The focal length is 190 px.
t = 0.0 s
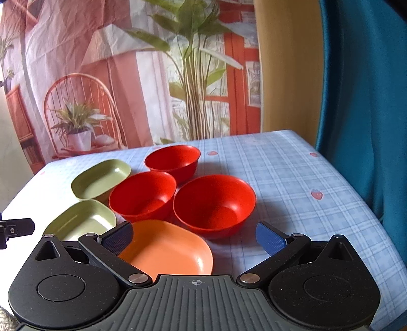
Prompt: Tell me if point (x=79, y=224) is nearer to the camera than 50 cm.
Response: yes

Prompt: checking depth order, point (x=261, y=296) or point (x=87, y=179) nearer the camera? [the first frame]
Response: point (x=261, y=296)

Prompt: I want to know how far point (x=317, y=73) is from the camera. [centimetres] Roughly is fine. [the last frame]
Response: 50

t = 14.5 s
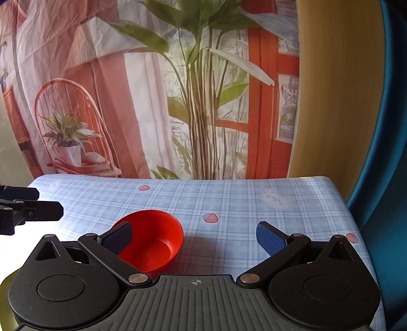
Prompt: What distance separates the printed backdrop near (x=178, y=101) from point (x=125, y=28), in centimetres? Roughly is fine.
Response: 24

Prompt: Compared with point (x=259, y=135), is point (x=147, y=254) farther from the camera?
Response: no

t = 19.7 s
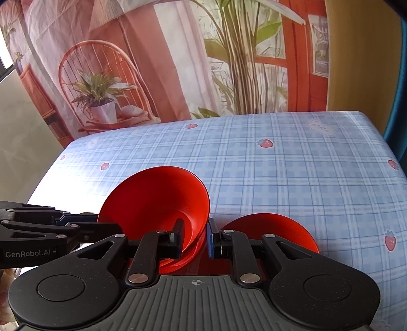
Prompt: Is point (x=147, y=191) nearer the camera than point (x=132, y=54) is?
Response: yes

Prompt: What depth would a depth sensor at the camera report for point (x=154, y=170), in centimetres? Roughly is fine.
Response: 20

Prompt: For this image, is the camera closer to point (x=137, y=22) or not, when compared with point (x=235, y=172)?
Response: no

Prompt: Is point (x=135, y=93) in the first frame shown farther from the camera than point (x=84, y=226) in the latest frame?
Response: yes

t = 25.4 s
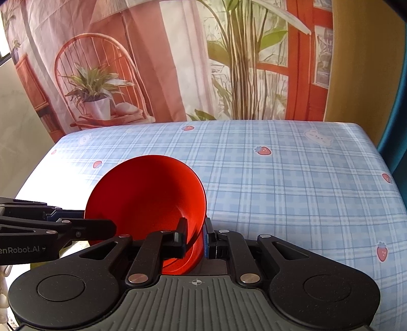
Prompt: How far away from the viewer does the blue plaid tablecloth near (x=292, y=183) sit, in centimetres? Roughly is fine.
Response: 28

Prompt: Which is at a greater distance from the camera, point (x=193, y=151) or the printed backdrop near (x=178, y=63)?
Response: printed backdrop near (x=178, y=63)

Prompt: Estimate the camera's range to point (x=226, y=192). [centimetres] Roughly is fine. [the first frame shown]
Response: 32

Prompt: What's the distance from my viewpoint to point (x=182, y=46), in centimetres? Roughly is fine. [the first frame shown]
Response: 50

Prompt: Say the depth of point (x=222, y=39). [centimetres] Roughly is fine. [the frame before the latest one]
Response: 36

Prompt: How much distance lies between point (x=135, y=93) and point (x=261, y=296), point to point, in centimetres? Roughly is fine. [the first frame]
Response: 69

